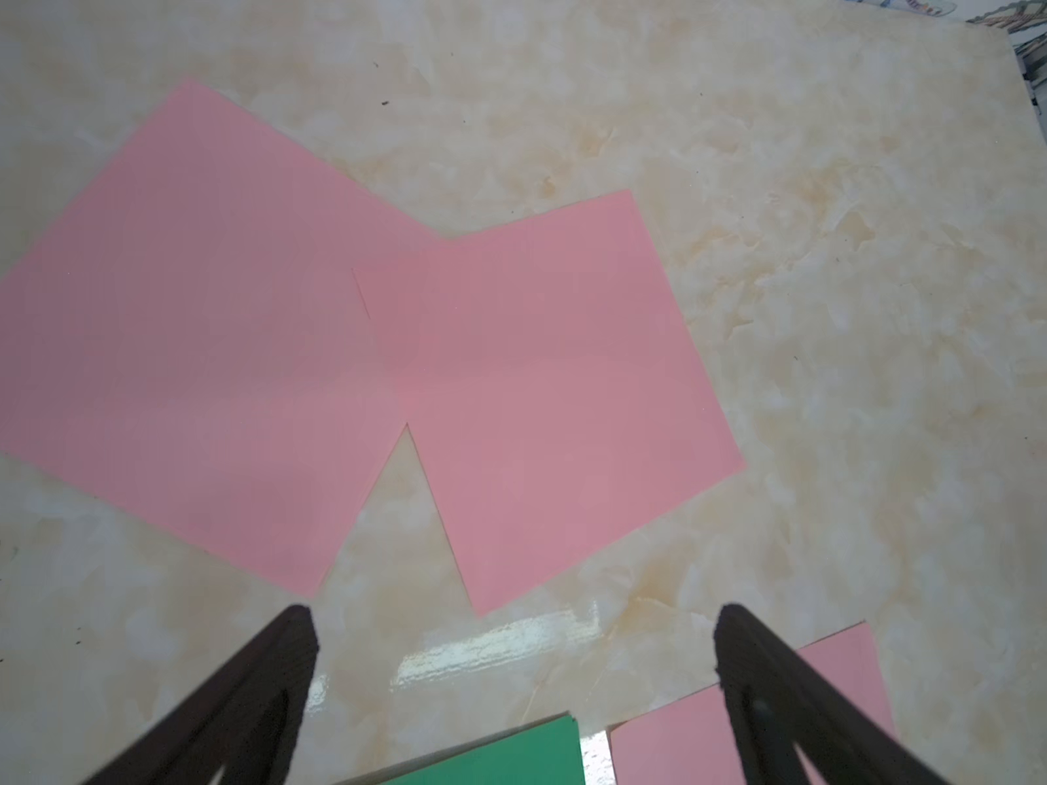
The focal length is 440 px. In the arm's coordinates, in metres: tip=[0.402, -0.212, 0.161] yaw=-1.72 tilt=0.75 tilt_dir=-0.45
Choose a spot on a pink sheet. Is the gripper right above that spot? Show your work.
Pink sheet: at (674, 745)
Where the gripper would land: (445, 552)
Offset right in the picture: about 0.129 m
Offset up in the picture: about -0.098 m
Picture right, in the arm's axes = (cos(yaw), sin(yaw)) = (cos(-1.72), sin(-1.72)) = (-0.149, -0.989)
Picture up, in the arm's axes = (-sin(yaw), cos(yaw)) = (0.989, -0.149)
Move = offset right * picture right + offset up * picture up = 0.129 * (-0.149, -0.989) + (-0.098) * (0.989, -0.149) = (-0.116, -0.113) m
New position = tip + move = (0.402, -0.212) + (-0.116, -0.113) = (0.286, -0.325) m
Length of the move = sqrt((-0.116)^2 + (-0.113)^2) = 0.162 m
Lined up (within 0.02 m)? 0.162 >= 0.02, so no
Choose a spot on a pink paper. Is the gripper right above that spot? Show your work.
Pink paper: at (569, 429)
Where the gripper would land: (445, 552)
Offset right in the picture: about 0.070 m
Offset up in the picture: about 0.062 m
Picture right, in the arm's axes = (cos(yaw), sin(yaw)) = (cos(-1.72), sin(-1.72)) = (-0.149, -0.989)
Picture up, in the arm's axes = (-sin(yaw), cos(yaw)) = (0.989, -0.149)
Move = offset right * picture right + offset up * picture up = 0.070 * (-0.149, -0.989) + 0.062 * (0.989, -0.149) = (0.051, -0.078) m
New position = tip + move = (0.402, -0.212) + (0.051, -0.078) = (0.453, -0.290) m
Length of the move = sqrt(0.051^2 + (-0.078)^2) = 0.093 m
Lined up (within 0.02 m)? 0.093 >= 0.02, so no
